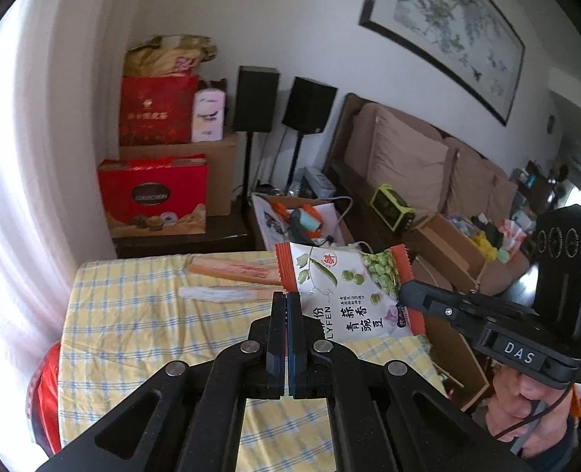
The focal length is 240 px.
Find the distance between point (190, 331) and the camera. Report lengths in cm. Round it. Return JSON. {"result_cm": 31}
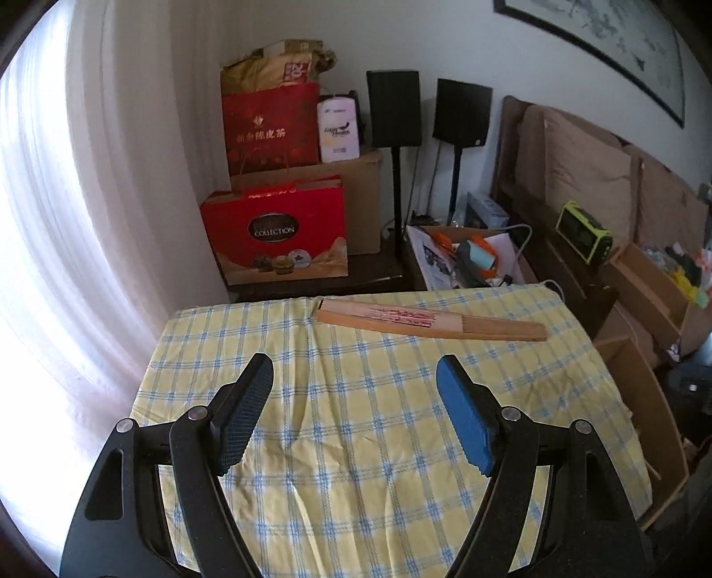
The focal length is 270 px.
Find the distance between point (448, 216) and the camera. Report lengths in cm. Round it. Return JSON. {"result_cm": 99}
